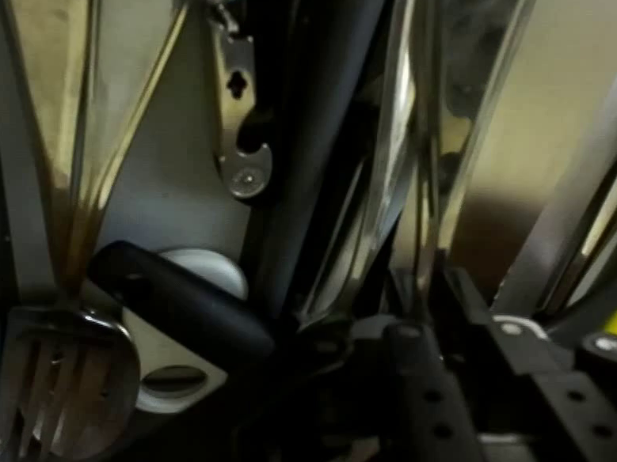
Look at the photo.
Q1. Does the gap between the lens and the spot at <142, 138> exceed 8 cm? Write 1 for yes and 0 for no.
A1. 1

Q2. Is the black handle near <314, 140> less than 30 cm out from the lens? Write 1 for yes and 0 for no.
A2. 1

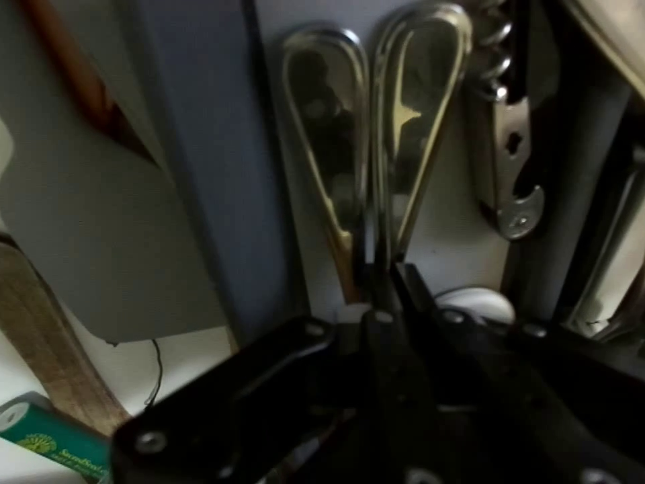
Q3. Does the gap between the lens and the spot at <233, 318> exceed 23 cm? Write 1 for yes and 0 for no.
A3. 0

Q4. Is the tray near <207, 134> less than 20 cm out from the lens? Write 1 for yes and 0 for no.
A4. 1

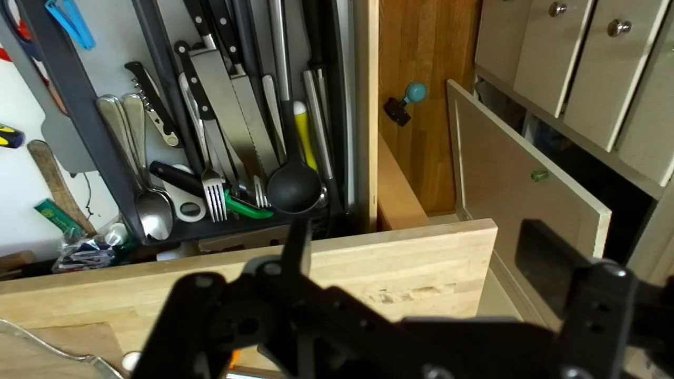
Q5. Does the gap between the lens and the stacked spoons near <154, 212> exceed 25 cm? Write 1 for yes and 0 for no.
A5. 1

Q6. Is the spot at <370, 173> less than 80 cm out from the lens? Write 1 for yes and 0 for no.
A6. 1

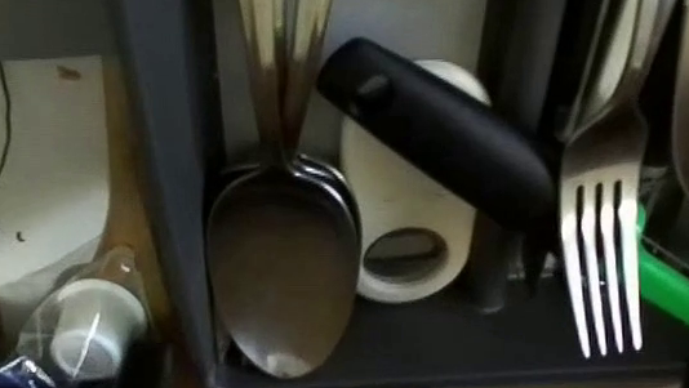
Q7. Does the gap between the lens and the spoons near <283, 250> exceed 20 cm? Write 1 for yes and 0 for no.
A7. 1

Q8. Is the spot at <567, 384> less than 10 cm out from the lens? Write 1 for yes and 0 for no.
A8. 0

